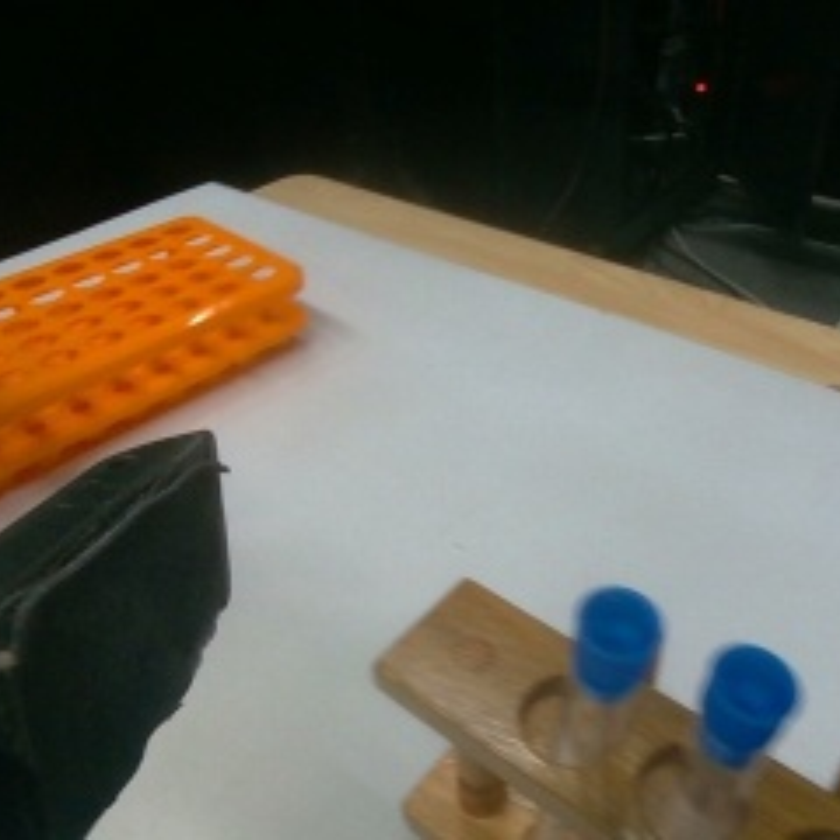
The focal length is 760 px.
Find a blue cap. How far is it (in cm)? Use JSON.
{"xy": [750, 684], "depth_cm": 13.5}
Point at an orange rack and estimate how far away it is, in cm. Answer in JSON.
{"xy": [68, 348], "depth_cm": 36.5}
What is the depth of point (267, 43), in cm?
143.9
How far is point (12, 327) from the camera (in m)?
0.383
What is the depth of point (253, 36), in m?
1.399
